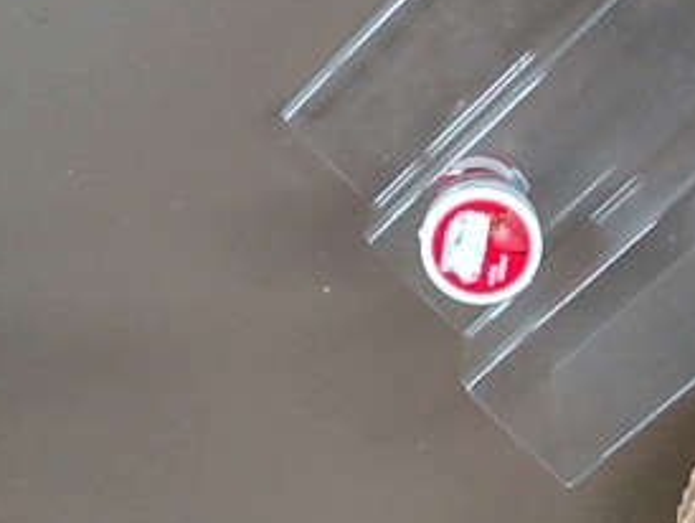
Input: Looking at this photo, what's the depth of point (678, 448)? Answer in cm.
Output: 61.7 cm.
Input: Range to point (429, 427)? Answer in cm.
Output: 63.2 cm.
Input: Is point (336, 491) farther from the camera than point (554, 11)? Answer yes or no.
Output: Yes.
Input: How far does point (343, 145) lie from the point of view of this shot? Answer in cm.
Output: 58.7 cm.
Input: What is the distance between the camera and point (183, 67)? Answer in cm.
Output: 58.8 cm.
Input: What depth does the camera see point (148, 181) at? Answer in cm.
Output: 61.2 cm.
